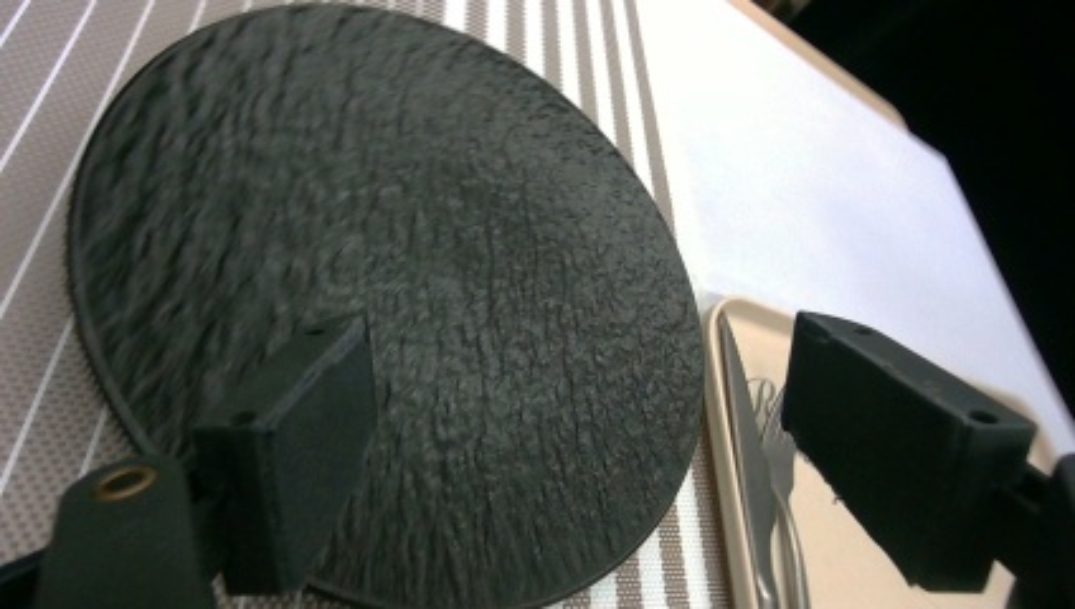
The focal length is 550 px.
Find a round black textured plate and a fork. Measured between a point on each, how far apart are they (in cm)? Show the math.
Round black textured plate: pixel (381, 277), depth ≈ 17.7 cm
Fork: pixel (782, 468), depth ≈ 25.9 cm
Offset in the image plane ≈ 18.6 cm
Depth offset = 25.9 - 17.7 = 8.2 cm
Total distance = sqrt(offset in the image plane^2 + depth offset^2) = sqrt(18.6^2 + 8.2^2) = 20.3 cm
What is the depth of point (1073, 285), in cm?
82.1
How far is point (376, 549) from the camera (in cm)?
13.6
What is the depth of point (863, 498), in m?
0.081
